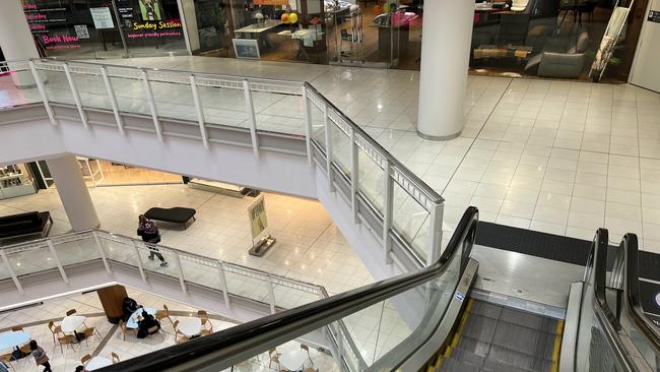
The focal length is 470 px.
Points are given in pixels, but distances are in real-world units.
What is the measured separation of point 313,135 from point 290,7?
20.2 ft

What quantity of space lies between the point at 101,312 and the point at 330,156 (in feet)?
36.3

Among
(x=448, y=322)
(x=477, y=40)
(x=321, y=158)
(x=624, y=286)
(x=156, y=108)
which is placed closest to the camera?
(x=624, y=286)

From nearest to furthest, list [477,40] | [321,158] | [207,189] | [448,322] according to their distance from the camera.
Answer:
[448,322], [321,158], [477,40], [207,189]

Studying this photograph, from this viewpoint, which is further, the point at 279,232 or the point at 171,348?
the point at 279,232

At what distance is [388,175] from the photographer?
3.99m

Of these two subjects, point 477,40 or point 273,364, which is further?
point 477,40

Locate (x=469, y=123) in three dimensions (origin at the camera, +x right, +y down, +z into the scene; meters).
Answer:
(2.23, -1.00, 7.52)

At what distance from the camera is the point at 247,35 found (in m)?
12.1

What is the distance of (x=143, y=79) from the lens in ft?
24.1

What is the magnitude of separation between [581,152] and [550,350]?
389cm

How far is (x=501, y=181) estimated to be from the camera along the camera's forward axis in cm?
574

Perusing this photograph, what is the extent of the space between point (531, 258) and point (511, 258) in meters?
0.19

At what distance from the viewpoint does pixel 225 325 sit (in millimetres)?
12422

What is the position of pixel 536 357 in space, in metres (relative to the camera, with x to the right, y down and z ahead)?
(1.43, 1.19, 3.27)

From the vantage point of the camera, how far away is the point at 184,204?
16234 millimetres

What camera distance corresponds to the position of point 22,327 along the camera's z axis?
41.9 ft

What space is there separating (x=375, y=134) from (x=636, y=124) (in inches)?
156

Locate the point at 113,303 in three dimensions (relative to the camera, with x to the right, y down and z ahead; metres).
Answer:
(-5.87, 3.17, 12.74)

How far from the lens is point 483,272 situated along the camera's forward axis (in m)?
4.11

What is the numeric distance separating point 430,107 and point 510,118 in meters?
1.70

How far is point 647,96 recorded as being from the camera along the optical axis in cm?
827

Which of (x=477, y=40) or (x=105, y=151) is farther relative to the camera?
(x=477, y=40)
